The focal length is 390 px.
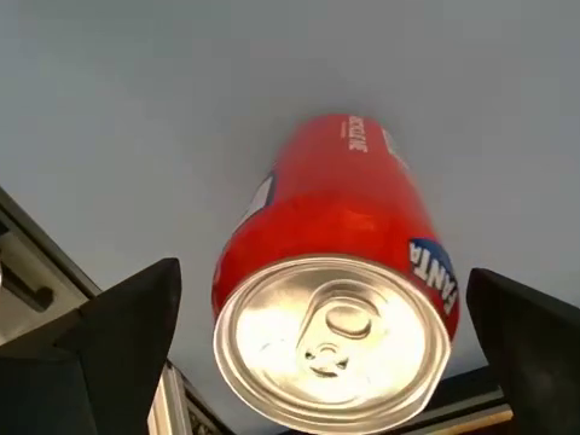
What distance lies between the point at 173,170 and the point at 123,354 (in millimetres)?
161

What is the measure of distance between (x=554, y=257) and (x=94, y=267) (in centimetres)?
27.7

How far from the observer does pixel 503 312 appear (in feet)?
0.30

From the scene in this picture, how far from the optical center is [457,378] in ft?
0.81

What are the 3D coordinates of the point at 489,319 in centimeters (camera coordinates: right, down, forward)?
(4.9, 2.5, 9.5)

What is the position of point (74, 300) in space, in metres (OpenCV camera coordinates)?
(-0.148, 0.057, 0.269)

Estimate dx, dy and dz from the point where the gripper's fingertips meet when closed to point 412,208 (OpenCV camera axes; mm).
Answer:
(24, -22, 2)

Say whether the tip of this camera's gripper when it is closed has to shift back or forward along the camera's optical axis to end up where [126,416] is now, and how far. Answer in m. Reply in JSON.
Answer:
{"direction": "back", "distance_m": 0.030}

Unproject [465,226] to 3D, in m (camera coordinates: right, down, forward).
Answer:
(0.094, 0.005, 0.209)

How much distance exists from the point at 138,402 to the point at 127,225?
0.580 ft

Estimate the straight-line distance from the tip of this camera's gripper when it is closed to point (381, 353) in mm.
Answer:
22

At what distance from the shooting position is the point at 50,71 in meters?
0.21

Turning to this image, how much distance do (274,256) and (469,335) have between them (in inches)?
7.51

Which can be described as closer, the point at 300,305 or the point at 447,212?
the point at 300,305

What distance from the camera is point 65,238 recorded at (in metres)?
0.26

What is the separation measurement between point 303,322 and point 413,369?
0.099 feet

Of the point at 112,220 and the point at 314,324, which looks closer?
the point at 314,324

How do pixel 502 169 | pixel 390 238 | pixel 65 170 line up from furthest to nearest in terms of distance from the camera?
pixel 65 170
pixel 502 169
pixel 390 238

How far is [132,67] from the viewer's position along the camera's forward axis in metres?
0.20

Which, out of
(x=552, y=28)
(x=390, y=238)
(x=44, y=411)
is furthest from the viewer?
(x=552, y=28)

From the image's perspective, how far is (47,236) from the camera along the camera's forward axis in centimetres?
25.6

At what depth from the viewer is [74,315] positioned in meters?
0.07

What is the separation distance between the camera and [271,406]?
0.353 feet

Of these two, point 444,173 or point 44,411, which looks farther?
point 444,173

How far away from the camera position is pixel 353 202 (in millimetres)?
100

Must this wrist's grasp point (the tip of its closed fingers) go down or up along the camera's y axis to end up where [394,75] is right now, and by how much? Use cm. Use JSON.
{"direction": "up", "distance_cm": 8.6}

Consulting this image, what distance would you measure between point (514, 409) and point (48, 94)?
0.813ft
